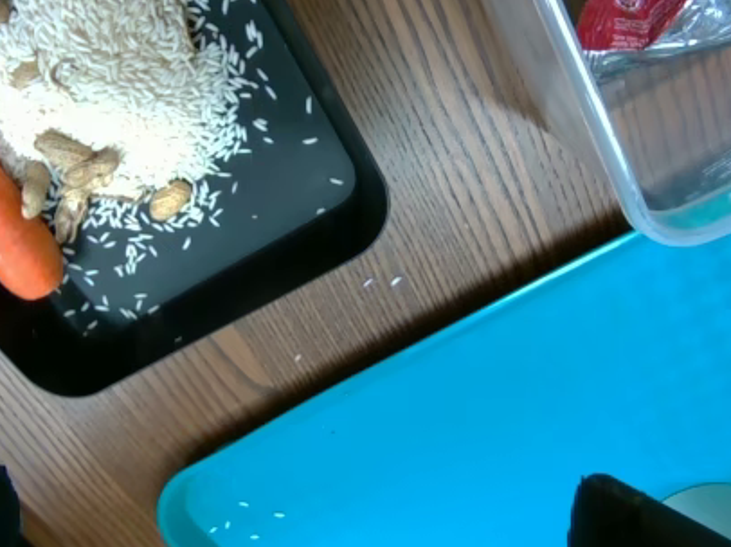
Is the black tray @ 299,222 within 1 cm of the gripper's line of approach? nope
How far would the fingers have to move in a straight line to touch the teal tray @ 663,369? ~29.3 cm
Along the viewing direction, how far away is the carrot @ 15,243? ~25.6 cm
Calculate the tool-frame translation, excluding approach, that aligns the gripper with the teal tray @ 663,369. 19.8 cm right and 10.4 cm down
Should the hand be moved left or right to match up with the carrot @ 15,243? left
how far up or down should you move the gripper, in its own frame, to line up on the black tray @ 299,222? 2.2 cm down
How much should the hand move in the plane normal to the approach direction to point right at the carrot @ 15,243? 12.3 cm left and 2.3 cm down
